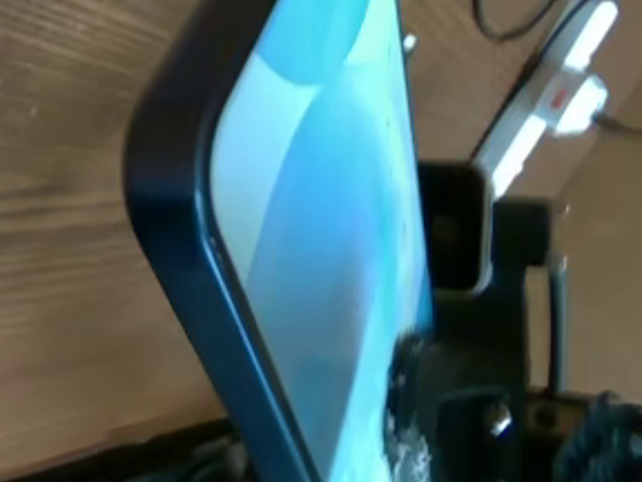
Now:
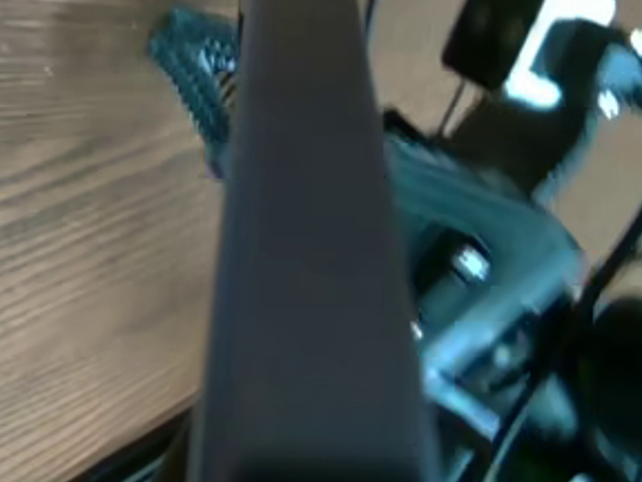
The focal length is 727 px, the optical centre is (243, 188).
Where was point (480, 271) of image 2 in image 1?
hidden
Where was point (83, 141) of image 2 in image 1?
[46, 183]
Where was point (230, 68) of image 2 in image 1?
hidden
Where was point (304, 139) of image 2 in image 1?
moved
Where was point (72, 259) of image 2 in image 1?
[2, 289]
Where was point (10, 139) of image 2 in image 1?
out of view
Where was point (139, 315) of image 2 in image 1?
[51, 359]
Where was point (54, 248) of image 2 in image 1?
out of view
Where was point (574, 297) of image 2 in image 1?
hidden
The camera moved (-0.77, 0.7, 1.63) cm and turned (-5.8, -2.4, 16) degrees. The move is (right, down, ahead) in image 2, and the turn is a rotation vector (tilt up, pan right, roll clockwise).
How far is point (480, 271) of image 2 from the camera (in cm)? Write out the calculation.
Same point in image 1: hidden, so can't triangulate
Depth ≈ 17.0 cm
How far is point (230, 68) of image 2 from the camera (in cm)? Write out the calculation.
Same point in image 1: hidden, so can't triangulate
Depth ≈ 25.4 cm
